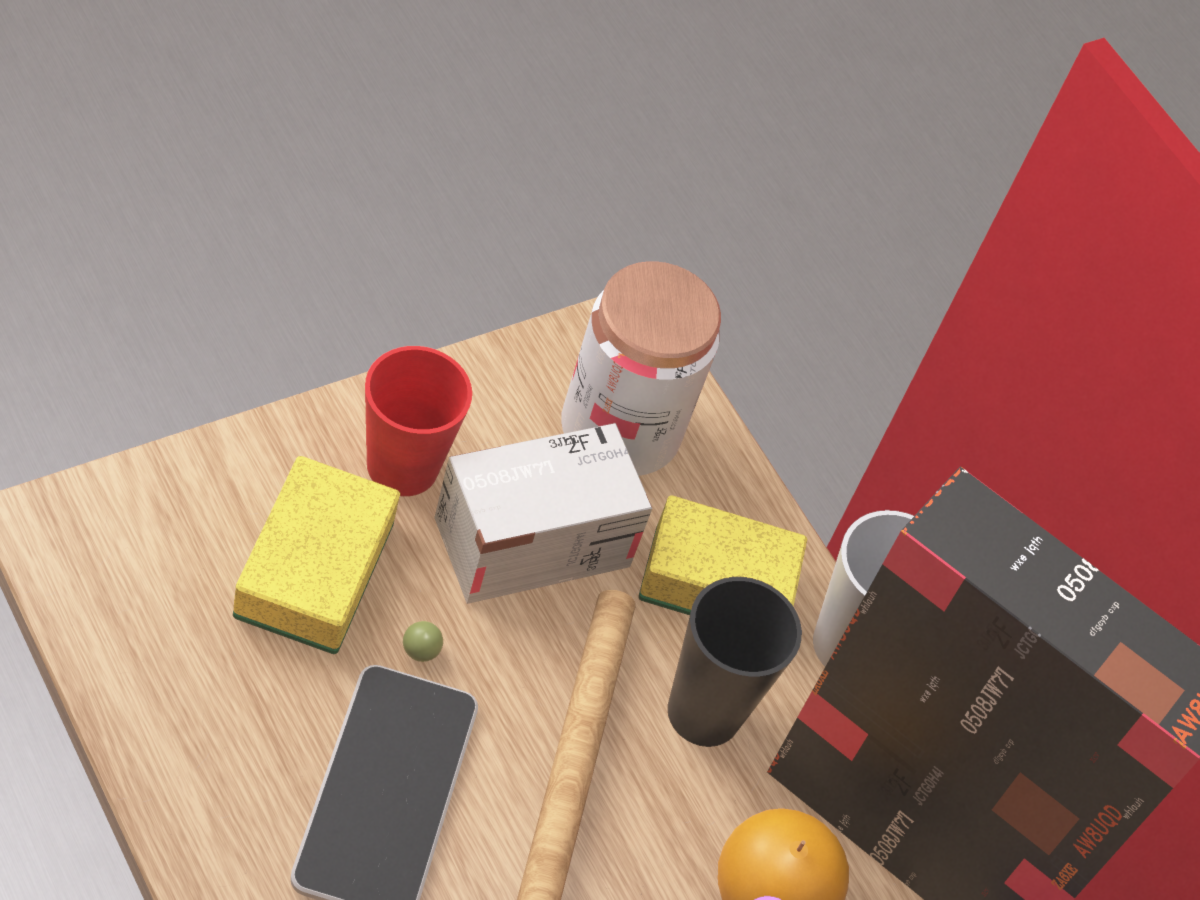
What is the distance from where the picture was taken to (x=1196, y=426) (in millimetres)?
1697

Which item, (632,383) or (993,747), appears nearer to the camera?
(993,747)

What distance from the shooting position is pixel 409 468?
1.431 m

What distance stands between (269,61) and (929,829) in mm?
1821

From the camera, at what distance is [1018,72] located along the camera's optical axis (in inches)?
123.17

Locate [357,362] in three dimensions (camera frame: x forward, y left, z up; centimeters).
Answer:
(263.4, 28.4, 10.2)

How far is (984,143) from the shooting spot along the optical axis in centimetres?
303.7

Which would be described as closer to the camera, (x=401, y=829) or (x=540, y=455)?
(x=401, y=829)

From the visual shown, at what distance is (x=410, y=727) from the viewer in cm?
136.3

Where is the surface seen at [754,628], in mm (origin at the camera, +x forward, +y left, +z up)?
(1374, -94, -109)

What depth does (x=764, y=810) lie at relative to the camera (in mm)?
1386

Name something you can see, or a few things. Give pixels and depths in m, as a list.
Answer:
- cup (738,640): 1.388 m
- phone (385,789): 1.337 m

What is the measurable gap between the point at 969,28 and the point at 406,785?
2.084 metres

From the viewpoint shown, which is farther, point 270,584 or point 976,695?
point 270,584

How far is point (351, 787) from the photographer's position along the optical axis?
1333 millimetres

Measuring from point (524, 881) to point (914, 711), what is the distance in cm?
24.9

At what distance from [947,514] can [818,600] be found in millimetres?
308

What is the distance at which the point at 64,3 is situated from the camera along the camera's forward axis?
2.866m
